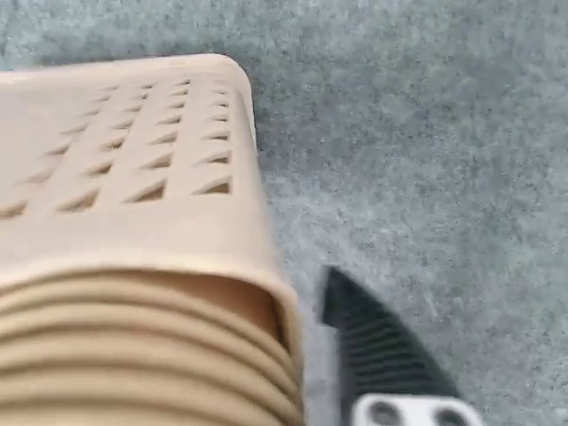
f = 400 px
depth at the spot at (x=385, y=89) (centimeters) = 23.0
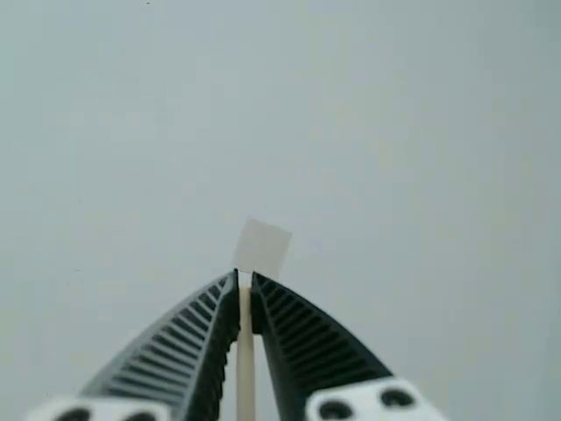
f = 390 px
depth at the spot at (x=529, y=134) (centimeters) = 48.6
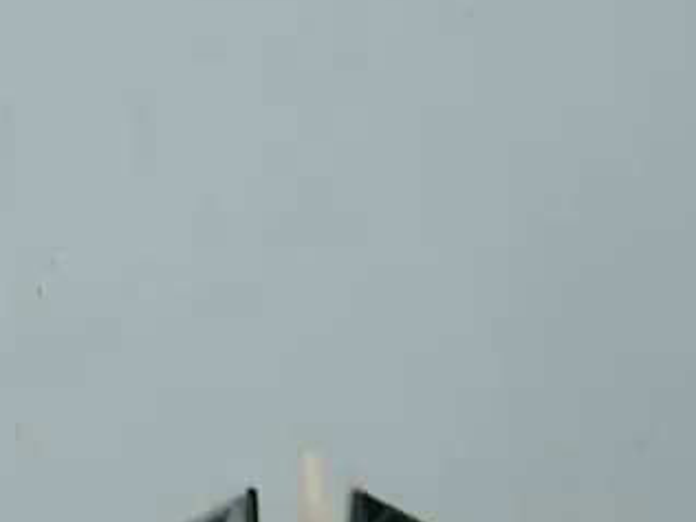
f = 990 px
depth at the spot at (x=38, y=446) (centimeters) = 36.8
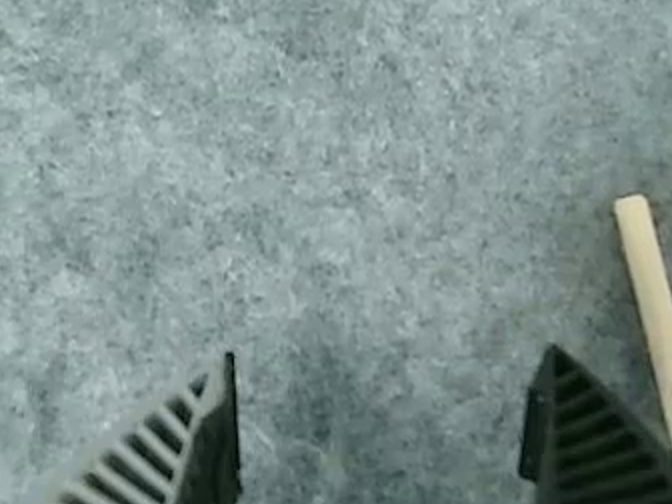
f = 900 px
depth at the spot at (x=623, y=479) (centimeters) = 10.0
